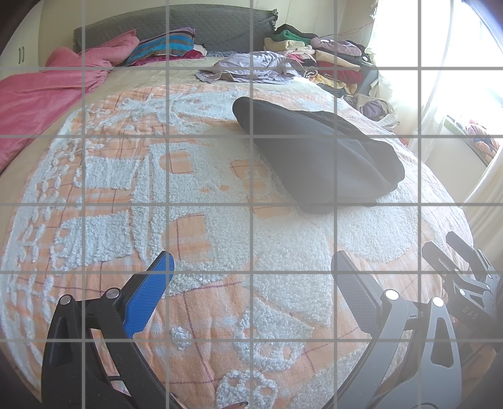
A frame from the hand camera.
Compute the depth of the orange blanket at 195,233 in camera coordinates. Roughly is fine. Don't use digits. Seven inches.
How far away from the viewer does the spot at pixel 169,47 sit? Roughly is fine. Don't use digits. Forty-three inches.
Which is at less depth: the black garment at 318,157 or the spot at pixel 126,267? The spot at pixel 126,267.
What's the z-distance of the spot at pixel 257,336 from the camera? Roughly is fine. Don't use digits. Five inches.
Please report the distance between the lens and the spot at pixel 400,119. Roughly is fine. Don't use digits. Fifty inches.
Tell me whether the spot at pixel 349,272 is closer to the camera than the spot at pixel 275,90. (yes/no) Yes.
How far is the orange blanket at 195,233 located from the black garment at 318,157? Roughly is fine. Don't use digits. Six inches.
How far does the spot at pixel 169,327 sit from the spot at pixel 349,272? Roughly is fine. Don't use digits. Five inches.
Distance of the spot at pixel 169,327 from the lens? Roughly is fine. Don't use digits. Four inches.
